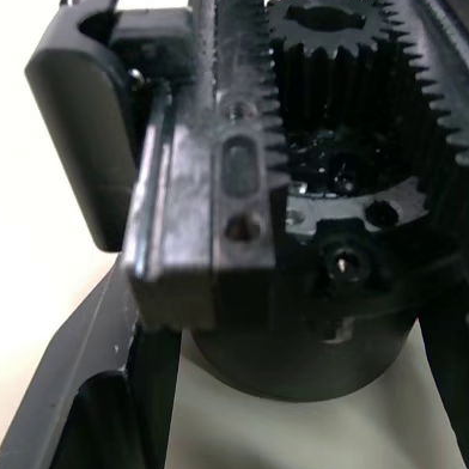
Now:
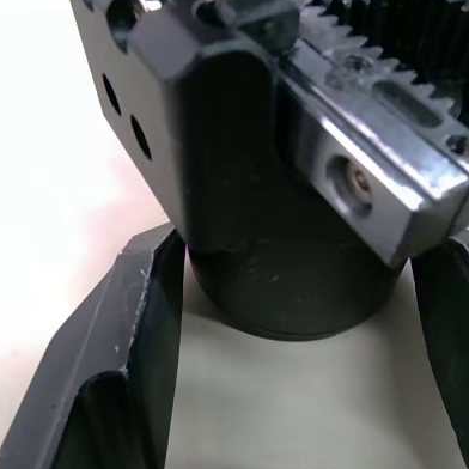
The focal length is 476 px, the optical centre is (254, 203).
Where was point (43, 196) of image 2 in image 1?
[53, 168]
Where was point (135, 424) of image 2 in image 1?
on the gripper
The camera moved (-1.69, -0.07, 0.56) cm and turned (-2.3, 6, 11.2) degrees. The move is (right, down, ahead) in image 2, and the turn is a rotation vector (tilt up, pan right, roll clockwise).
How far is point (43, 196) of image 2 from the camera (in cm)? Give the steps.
In image 1: (53, 168)
Lens distortion: small
Without the rotation = (53, 168) rotated by (2.3, -6, -11.2) degrees = (-14, 193)
Shift in x = -14 - 43 = -57 px
Pixels from centre = -14 - 254 = -268 px
Depth = (focal length · move right - pixels from centre · move ahead) / shift = (476 · (-1.69) - (-268) · 0.56) / (-57) = (-804.44 - (-150.08)) / (-57) = -654.36 / (-57) = 11.5 cm
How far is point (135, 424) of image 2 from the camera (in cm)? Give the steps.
In image 1: it moves with the camera, so can't triangulate
Depth ≈ 6.2 cm
